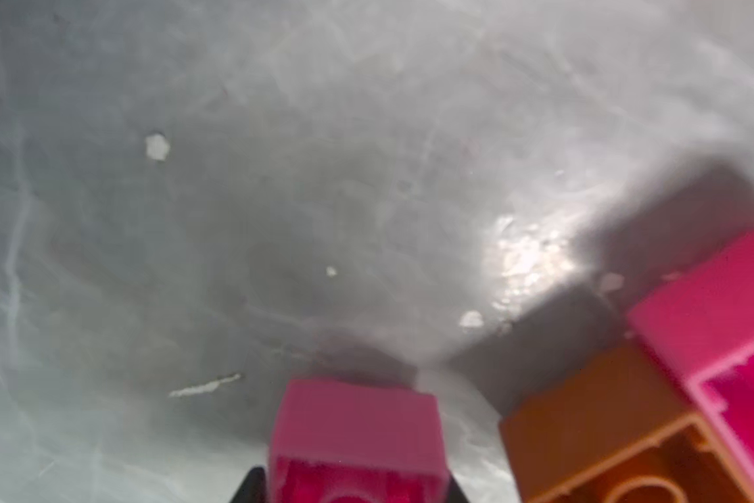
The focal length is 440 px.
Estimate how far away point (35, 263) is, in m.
0.095
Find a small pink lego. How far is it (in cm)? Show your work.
Location: (359, 474)
Edges: (268, 474), (444, 497)
Size in pixels = √((444 - 268)² + (497 - 474)²) = 177 px
Physical size ≈ 3.1 cm
Depth = focal length × physical size / size in pixels = 440 × 3.1 / 177 = 7.7 cm
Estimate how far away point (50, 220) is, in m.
0.091
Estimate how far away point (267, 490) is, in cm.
7.8
